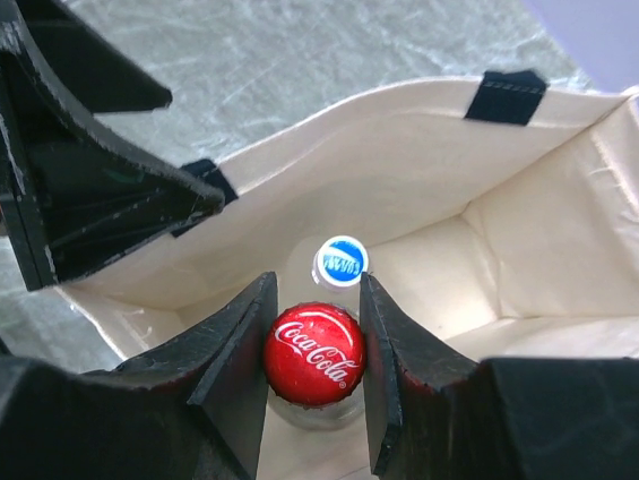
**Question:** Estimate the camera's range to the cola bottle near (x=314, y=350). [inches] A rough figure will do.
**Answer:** approx. 3 inches

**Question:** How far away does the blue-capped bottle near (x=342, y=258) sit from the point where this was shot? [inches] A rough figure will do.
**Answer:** approx. 10 inches

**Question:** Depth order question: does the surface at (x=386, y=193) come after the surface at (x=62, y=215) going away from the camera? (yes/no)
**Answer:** yes

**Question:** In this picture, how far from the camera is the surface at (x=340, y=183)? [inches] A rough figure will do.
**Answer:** approx. 12 inches

